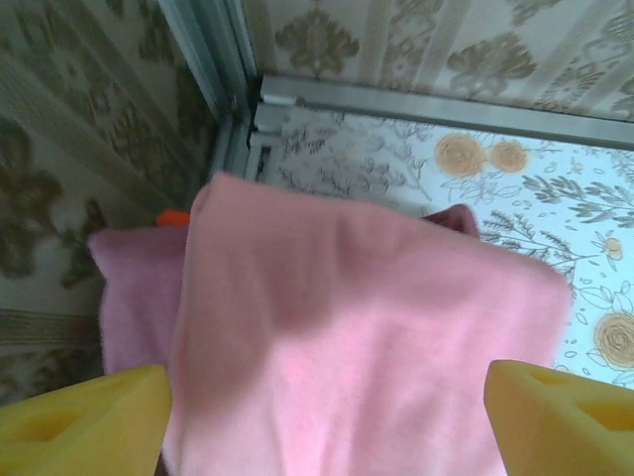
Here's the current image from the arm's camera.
- distance from camera to the point at (x=74, y=346)? Measure in cm. Return JSON.
- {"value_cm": 20.6}
- Q: distance between the point at (x=582, y=154) and the point at (x=501, y=321)? Measure in cm. Return JSON.
- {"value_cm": 25.3}
- What's the depth of the point at (x=475, y=127) in this frame? Measure in cm. Return JSON.
- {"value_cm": 32.8}
- Camera-to-point at (x=582, y=154) range? Measure in cm. Return JSON.
- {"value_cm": 31.5}
- Of the point at (x=58, y=32) and the point at (x=415, y=165), which has the smaller depth? Return JSON.
- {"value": "point at (x=58, y=32)"}
- Which is nearer in depth, the point at (x=152, y=300) or the point at (x=501, y=321)? Return JSON.
- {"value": "point at (x=501, y=321)"}
- Taking depth into account, what's the distance between the point at (x=415, y=165) and the point at (x=152, y=300)? Measure in cm. Return JSON.
- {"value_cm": 22.5}
- need distance the point at (x=475, y=127) to the point at (x=74, y=346)
Measure in cm. Return JSON.
- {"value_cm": 32.9}
